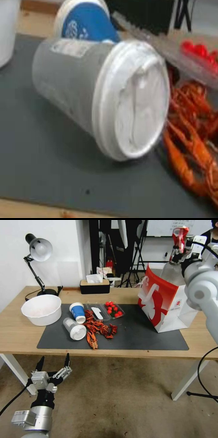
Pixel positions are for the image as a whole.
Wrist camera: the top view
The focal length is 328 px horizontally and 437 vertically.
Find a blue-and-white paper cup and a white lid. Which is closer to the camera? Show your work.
Blue-and-white paper cup: at (83, 21), depth ~ 44.9 cm
White lid: at (104, 92), depth ~ 27.9 cm
Depths: 27.9 < 44.9
Closer: white lid
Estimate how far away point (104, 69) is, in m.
0.283
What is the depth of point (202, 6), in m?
2.802
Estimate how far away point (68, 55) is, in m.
0.342
